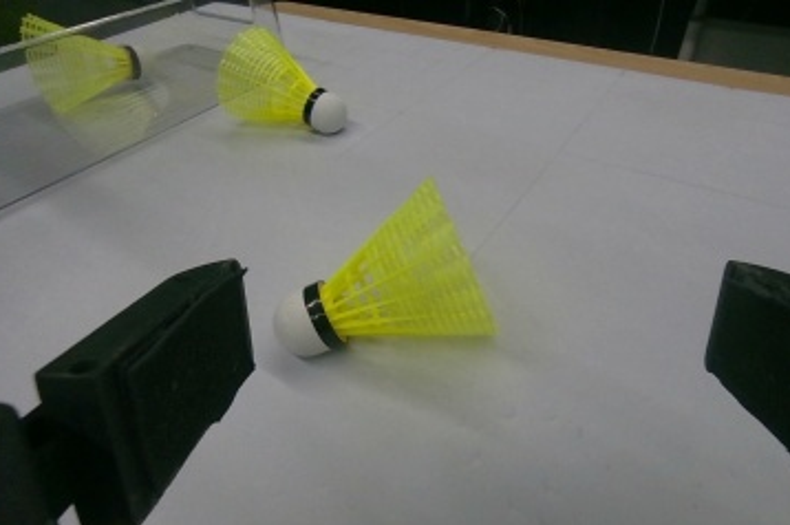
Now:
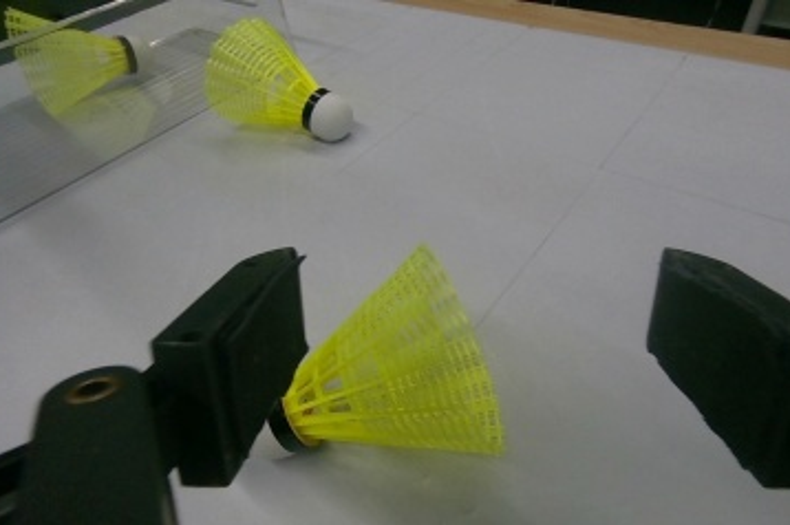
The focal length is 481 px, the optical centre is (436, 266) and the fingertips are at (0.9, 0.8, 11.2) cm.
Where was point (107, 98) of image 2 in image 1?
[110, 100]
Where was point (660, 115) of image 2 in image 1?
[606, 115]
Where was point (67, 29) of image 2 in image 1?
[77, 35]
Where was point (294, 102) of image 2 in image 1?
[296, 99]
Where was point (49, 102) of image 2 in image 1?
[56, 102]
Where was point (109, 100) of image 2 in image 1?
[112, 102]
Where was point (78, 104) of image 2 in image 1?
[84, 104]
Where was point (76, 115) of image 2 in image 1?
[82, 114]
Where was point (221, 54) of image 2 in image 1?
[233, 55]
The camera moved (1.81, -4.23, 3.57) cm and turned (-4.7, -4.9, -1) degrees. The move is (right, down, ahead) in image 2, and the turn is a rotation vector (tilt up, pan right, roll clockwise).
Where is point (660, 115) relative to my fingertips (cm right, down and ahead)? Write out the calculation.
Same point in image 1: (606, 115)
Lens distortion: small
With the camera's turn undone = (606, 115) rotated by (4.7, 4.9, 1) degrees = (663, 68)
Disparity in y = 68 - 115 = -47 px
Pixels from centre = 68 - 266 = -198 px
Depth = (focal length * move down - pixels from centre * move ahead) / disparity = (481 * (-4.23) - (-198) * 3.57) / (-47) = (-2034.63 - (-706.86)) / (-47) = -1327.77 / (-47) = 28.3 cm
Right of the camera = (x - centre x) * depth / focal length = (660 - 436) * 28.3 / 481 = 13.2 cm
Down from the camera = (y - centre y) * depth / focal length = (115 - 266) * 28.3 / 481 = -8.9 cm
Offset = (right, down, depth) - fingertips = (13.2, -8.9, 28.3) - (0.9, 0.8, 11.2) = (12.3, -9.7, 17.1) cm
If I closed now, would that point be between the fingertips? no
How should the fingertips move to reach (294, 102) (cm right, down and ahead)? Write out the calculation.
Same point in image 1: (296, 99)
Lens distortion: small
With the camera's turn undone = (296, 99) rotated by (4.7, 4.9, 1) degrees = (339, 55)
Disparity in y = 55 - 102 = -47 px
Pixels from centre = 55 - 266 = -211 px
Depth = (focal length * move down - pixels from centre * move ahead) / disparity = (481 * (-4.23) - (-211) * 3.57) / (-47) = (-2034.63 - (-753.27)) / (-47) = -1281.36 / (-47) = 27.3 cm
Right of the camera = (x - centre x) * depth / focal length = (294 - 436) * 27.3 / 481 = -8.1 cm
Down from the camera = (y - centre y) * depth / focal length = (102 - 266) * 27.3 / 481 = -9.3 cm
Offset = (right, down, depth) - fingertips = (-8.1, -9.3, 27.3) - (0.9, 0.8, 11.2) = (-9.0, -10.1, 16.1) cm
If I closed now, would that point be between the fingertips? no
